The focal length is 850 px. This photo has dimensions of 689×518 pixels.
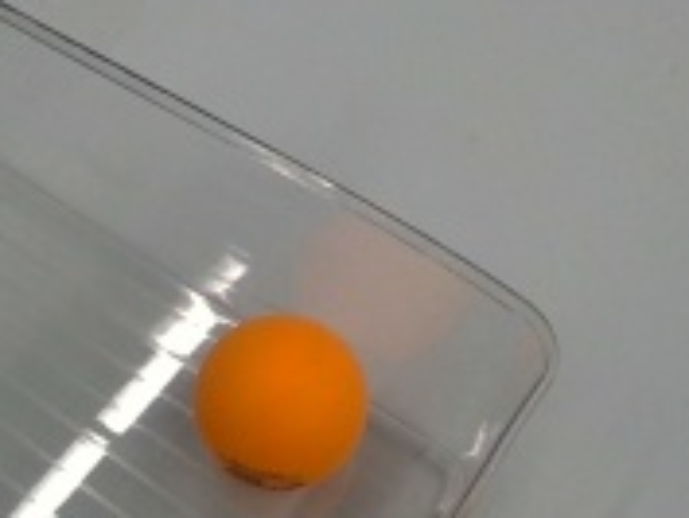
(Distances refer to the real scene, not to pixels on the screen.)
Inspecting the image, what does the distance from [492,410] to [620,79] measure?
0.414 feet

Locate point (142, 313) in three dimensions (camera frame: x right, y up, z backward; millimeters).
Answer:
(-58, -16, -235)

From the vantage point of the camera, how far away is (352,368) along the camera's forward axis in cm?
19.3

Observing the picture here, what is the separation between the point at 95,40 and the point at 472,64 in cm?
12.9

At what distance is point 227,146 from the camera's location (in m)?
0.269

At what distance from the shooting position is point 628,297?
249mm

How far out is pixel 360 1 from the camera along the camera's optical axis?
303 millimetres

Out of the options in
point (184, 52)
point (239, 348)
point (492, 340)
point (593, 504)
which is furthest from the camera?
point (184, 52)

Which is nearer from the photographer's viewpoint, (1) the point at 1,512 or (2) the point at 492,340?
(1) the point at 1,512

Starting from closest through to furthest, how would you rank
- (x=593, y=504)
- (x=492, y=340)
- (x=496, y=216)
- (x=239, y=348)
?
(x=239, y=348) < (x=593, y=504) < (x=492, y=340) < (x=496, y=216)

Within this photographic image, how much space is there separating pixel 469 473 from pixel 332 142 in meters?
0.112

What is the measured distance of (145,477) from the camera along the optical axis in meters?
0.211

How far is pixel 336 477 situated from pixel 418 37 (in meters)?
0.157

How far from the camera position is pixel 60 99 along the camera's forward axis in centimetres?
27.5

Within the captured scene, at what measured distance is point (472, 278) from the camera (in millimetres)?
250

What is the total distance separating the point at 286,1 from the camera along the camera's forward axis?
30.2 cm

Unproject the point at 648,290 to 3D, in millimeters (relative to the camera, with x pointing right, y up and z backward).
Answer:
(86, -9, -251)

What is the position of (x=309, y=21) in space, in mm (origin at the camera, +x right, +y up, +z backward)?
(-13, 82, -298)

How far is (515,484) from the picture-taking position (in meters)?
0.221

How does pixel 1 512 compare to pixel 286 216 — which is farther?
pixel 286 216

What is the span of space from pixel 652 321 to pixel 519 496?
0.066m

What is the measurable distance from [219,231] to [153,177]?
3.0 centimetres

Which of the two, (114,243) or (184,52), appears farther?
(184,52)
